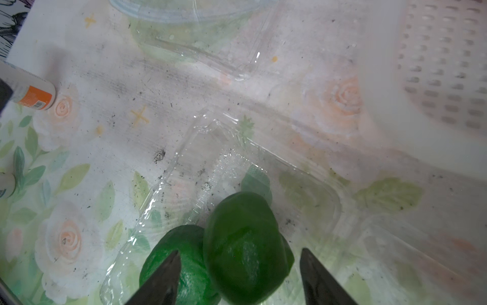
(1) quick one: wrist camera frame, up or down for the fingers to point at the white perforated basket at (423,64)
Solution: Up
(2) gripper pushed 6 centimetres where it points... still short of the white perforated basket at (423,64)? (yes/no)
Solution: Yes
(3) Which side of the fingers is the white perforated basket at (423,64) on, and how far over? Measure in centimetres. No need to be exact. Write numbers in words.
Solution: Right: sixteen centimetres
